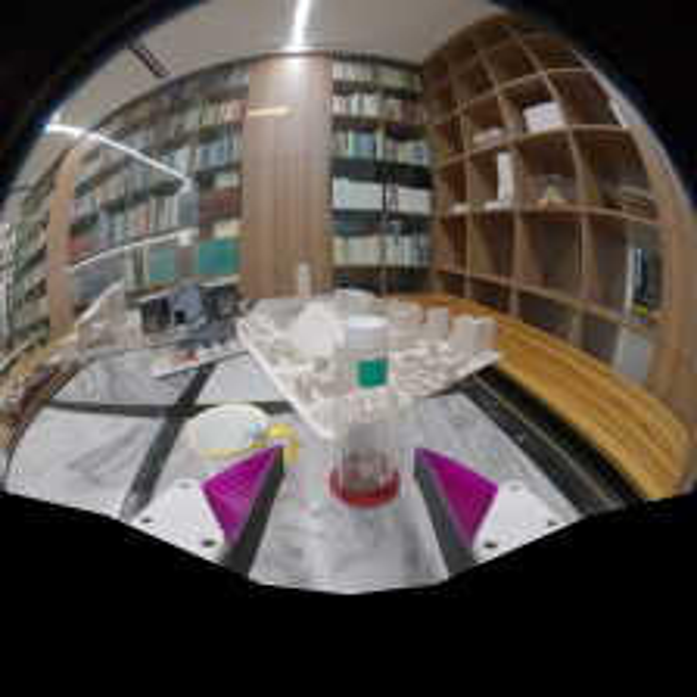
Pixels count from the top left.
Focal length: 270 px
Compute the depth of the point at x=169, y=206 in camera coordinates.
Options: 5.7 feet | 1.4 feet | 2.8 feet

5.7 feet

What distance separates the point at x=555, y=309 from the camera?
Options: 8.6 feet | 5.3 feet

5.3 feet

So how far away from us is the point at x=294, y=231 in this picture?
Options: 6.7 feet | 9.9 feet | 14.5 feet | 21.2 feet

6.7 feet

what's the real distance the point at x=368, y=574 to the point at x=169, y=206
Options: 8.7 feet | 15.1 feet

8.7 feet

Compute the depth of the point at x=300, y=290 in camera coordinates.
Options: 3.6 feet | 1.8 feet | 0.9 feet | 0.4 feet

3.6 feet

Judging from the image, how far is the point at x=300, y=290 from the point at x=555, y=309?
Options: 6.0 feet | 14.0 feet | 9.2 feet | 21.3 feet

6.0 feet

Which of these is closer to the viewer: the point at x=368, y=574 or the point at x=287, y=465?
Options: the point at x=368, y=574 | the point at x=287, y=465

the point at x=368, y=574

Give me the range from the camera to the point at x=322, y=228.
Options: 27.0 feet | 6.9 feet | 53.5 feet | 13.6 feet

6.9 feet

